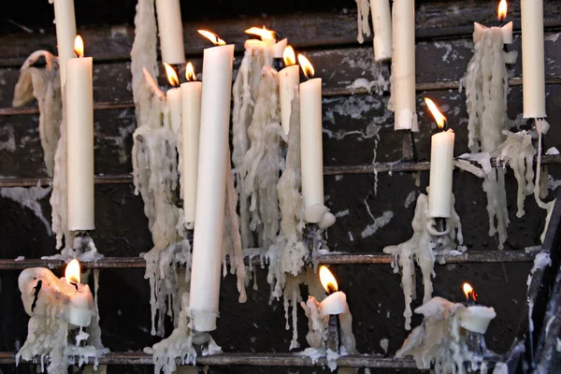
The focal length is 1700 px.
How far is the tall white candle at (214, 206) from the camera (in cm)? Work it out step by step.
Endpoints: (219, 46), (203, 332)
True span ≈ 24.5 cm
Apparent span = √((219 - 203)² + (332 - 46)²) = 286 px
Distance from the camera = focal length × true span / apparent span = 1700 × 24.5 / 286 = 145.6 cm
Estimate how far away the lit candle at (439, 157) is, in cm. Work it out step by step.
Endpoints: (431, 100), (435, 218)
True span ≈ 10.4 cm
Apparent span = √((435 - 431)² + (218 - 100)²) = 118 px
Distance from the camera = focal length × true span / apparent span = 1700 × 10.4 / 118 = 149.8 cm
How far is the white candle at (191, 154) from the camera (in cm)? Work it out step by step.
Endpoints: (191, 82), (190, 227)
True span ≈ 13.0 cm
Apparent span = √((191 - 190)² + (227 - 82)²) = 145 px
Distance from the camera = focal length × true span / apparent span = 1700 × 13.0 / 145 = 152.4 cm
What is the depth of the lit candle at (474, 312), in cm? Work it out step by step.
Endpoints: (468, 282), (468, 331)
True span ≈ 3.9 cm
Apparent span = 331 - 282 = 49 px
Distance from the camera = focal length × true span / apparent span = 1700 × 3.9 / 49 = 135.3 cm
